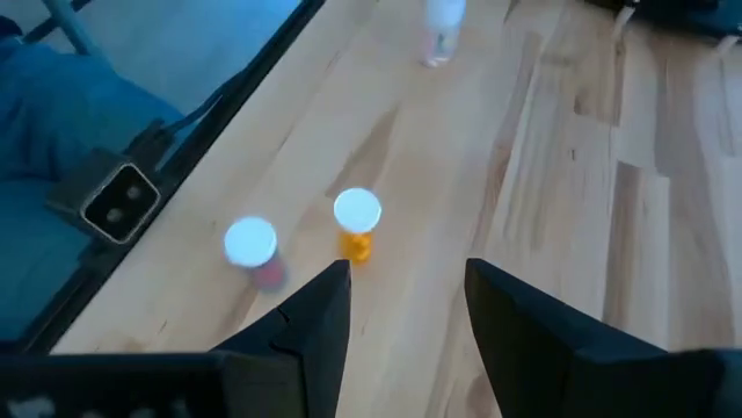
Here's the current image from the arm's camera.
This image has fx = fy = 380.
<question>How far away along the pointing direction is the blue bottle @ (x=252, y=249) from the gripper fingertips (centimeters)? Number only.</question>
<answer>8.1</answer>
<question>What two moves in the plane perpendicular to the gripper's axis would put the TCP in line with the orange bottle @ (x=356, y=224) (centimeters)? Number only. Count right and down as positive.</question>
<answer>-2.3, 2.5</answer>
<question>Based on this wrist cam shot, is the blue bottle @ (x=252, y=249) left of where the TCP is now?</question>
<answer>yes</answer>
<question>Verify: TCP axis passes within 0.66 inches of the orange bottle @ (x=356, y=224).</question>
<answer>no</answer>
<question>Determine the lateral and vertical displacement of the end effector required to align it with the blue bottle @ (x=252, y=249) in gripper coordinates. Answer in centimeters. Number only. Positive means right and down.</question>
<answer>-7.7, 3.3</answer>
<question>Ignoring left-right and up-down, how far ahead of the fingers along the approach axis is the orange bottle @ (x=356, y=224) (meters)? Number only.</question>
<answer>0.096</answer>
